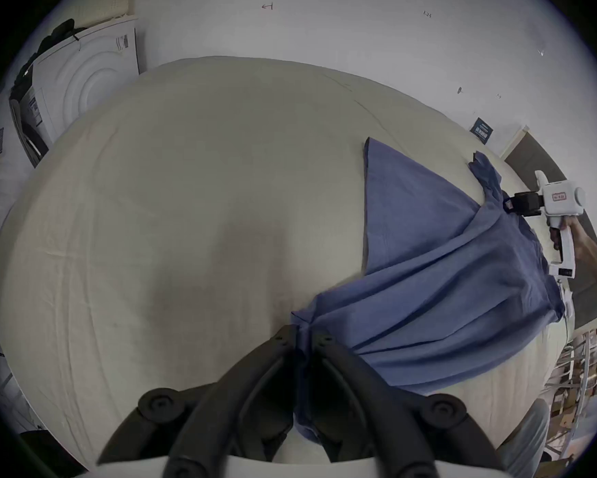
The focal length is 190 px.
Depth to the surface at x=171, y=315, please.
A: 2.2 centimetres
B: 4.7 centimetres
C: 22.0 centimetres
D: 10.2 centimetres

D: 10.2 centimetres

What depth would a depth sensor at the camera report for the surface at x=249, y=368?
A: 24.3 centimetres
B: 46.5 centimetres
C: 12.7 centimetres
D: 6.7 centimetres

D: 6.7 centimetres

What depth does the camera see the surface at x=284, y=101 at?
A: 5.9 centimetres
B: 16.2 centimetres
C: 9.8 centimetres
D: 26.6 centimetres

D: 26.6 centimetres

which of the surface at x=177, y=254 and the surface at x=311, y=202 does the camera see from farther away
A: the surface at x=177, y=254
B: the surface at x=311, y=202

B: the surface at x=311, y=202

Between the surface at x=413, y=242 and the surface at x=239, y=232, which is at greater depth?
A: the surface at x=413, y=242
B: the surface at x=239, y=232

A: the surface at x=413, y=242

